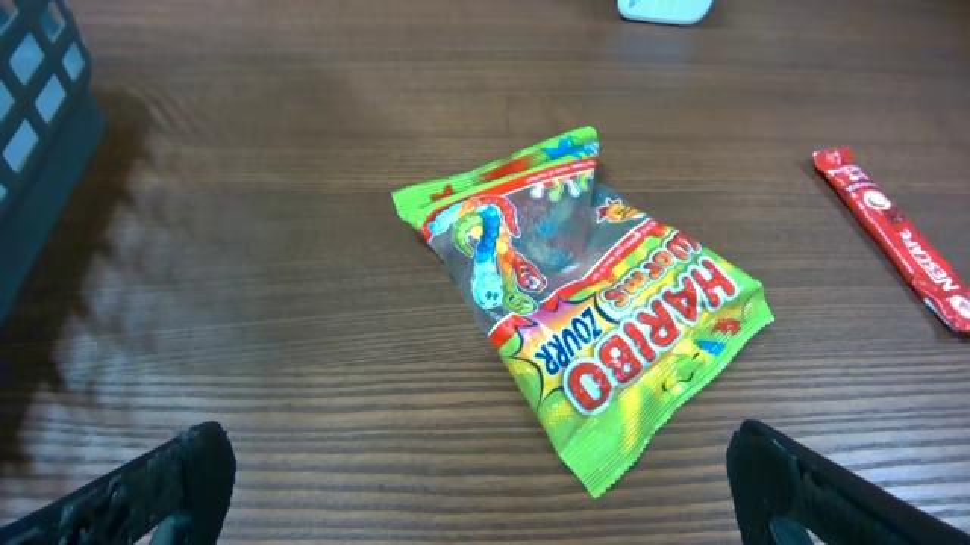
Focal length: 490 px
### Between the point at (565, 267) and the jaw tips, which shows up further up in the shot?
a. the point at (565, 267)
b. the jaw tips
a

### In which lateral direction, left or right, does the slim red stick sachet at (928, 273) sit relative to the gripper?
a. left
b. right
b

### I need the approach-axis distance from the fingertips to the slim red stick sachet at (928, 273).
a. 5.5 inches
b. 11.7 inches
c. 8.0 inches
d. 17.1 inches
c

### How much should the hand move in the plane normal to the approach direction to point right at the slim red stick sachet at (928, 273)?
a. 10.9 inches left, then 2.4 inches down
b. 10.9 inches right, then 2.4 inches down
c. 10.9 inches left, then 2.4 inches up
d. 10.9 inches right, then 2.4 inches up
b

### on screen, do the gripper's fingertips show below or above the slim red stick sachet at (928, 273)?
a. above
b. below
b

